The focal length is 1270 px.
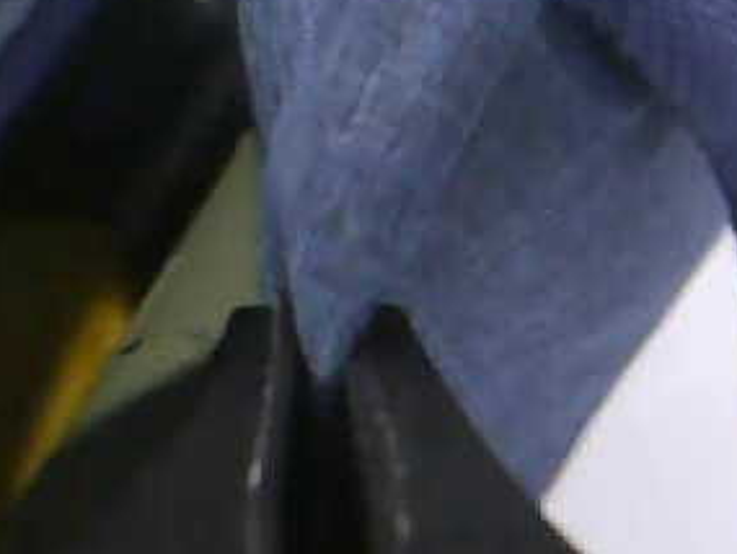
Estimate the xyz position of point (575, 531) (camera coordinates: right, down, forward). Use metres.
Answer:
(0.057, 0.070, 0.369)

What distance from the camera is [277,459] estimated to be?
93 mm

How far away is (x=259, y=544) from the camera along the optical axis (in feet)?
0.27

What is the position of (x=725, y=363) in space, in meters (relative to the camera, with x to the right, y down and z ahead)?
(0.102, 0.024, 0.376)

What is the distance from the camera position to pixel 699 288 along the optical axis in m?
0.38

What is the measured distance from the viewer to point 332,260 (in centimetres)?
10.6

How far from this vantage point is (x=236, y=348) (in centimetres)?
10.7

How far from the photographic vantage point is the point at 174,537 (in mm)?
82

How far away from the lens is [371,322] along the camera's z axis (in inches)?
4.47

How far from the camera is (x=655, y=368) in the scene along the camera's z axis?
37.8cm

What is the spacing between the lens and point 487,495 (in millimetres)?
87
